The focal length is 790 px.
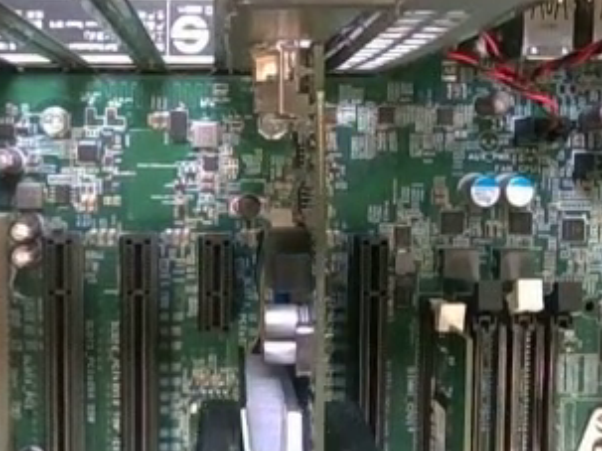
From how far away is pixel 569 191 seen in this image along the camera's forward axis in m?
0.22

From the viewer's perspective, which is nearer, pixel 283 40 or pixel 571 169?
pixel 283 40

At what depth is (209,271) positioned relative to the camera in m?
0.21

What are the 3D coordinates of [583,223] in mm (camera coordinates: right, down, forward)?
(76, -1, 221)

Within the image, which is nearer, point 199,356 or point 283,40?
point 283,40

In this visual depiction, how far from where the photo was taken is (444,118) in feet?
0.70

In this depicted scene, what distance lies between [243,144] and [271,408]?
87mm

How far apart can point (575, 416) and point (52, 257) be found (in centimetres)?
15.0

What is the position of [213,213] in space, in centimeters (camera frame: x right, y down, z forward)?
(-2.4, -0.3, 21.1)

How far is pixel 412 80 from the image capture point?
21.4 cm

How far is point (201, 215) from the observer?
0.691 ft

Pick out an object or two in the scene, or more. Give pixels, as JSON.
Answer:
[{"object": "gpu", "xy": [283, 334]}]

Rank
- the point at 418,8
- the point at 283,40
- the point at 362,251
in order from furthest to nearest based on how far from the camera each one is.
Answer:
the point at 362,251, the point at 283,40, the point at 418,8

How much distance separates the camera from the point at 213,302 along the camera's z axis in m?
0.21

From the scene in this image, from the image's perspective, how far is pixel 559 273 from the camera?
0.730ft

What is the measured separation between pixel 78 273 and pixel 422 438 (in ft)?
0.34

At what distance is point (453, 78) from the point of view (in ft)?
0.70

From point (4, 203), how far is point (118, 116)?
0.04 m
